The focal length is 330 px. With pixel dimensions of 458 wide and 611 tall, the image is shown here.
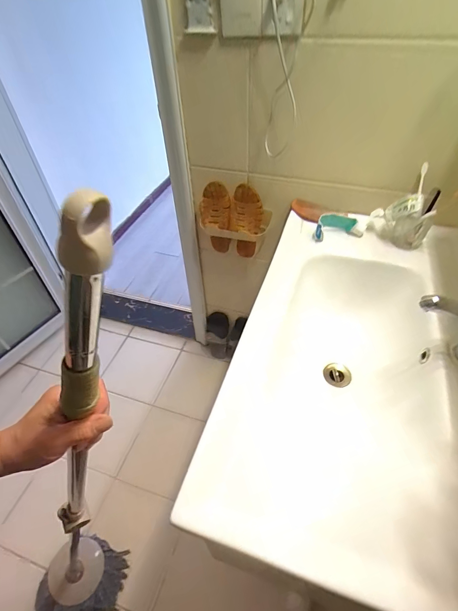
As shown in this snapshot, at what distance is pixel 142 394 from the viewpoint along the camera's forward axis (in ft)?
5.109

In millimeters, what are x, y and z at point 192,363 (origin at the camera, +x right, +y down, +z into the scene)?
(-175, 277, 1563)

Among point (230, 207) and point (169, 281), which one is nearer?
point (230, 207)

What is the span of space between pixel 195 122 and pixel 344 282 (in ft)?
1.962

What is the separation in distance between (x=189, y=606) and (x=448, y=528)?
0.888m

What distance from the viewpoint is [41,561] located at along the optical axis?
102.8cm

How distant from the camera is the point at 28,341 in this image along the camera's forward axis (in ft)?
4.915

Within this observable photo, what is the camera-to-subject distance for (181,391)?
1.535m

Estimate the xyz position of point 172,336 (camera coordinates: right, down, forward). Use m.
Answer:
(-0.277, 0.150, 1.602)

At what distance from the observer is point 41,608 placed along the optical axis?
94.6 cm

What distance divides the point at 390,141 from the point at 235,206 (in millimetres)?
414

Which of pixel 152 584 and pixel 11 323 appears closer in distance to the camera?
pixel 152 584

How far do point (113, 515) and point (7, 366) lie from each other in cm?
83.5

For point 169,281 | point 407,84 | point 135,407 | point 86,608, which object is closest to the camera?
point 407,84

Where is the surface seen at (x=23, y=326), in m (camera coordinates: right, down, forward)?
(-0.932, 0.096, 1.477)

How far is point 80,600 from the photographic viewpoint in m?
0.928

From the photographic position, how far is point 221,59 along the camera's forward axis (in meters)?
0.760

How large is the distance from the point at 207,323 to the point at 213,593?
898 millimetres

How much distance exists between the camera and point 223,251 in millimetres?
1103

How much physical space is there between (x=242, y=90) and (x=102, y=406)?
812mm

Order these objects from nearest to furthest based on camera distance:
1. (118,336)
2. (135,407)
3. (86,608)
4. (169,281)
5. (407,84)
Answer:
1. (407,84)
2. (86,608)
3. (135,407)
4. (118,336)
5. (169,281)

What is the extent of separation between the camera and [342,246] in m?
0.847

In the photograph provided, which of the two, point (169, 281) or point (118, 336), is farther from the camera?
point (169, 281)
